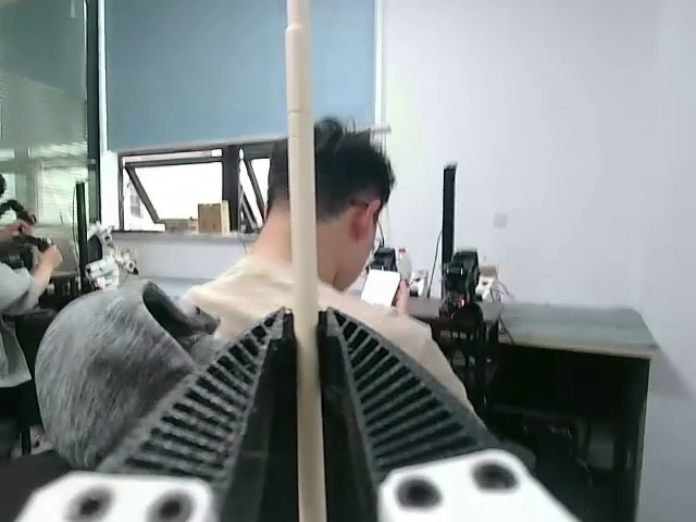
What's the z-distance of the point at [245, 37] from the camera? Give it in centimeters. ~227.9 cm
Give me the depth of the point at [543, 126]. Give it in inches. ~66.0 in
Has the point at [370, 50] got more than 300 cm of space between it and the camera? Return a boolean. false
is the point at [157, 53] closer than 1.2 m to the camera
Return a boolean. false
